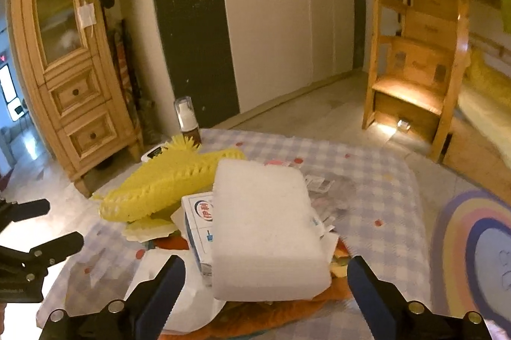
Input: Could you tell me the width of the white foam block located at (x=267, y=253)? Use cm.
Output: 6.6
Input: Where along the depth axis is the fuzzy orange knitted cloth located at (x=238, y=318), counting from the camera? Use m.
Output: 0.174
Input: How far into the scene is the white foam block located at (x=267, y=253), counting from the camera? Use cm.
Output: 13.2
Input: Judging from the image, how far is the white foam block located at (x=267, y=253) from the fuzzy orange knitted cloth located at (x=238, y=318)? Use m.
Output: 0.082
